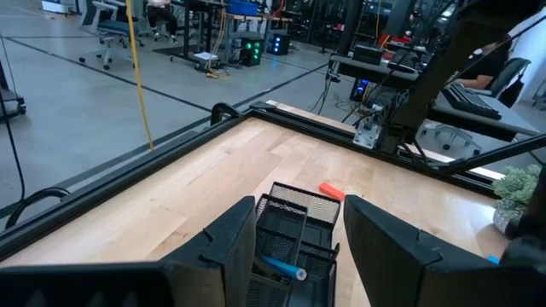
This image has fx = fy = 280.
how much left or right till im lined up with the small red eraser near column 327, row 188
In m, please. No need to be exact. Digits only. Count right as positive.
0.08
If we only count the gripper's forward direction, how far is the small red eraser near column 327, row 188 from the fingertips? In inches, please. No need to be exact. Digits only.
14
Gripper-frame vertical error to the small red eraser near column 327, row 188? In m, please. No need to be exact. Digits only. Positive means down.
0.18
